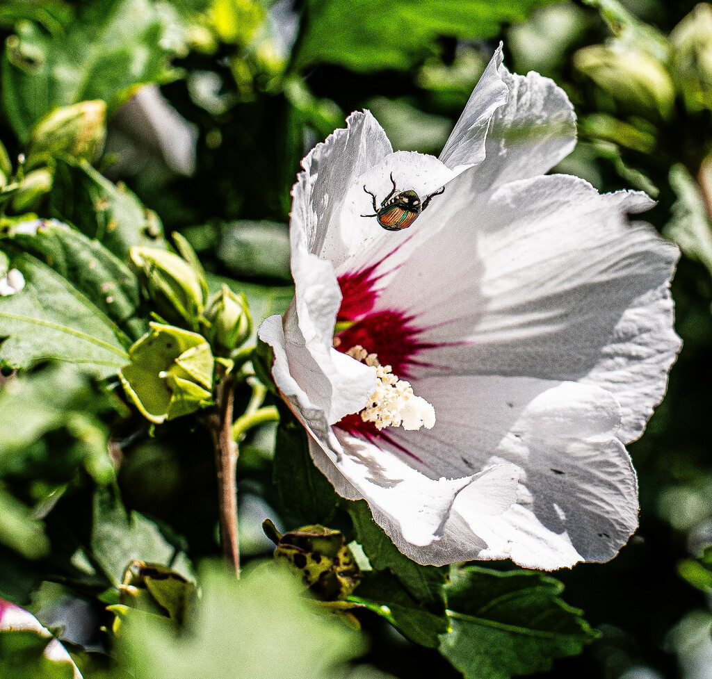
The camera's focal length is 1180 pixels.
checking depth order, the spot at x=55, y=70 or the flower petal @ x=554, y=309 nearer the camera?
flower petal @ x=554, y=309
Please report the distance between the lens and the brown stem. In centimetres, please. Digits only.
21.5
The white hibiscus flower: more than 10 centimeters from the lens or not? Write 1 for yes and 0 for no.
1
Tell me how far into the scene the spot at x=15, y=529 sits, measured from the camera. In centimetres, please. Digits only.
27.0
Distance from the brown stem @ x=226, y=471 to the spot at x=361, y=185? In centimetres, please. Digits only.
5.8
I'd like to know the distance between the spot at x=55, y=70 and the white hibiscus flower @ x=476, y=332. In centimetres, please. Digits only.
11.7
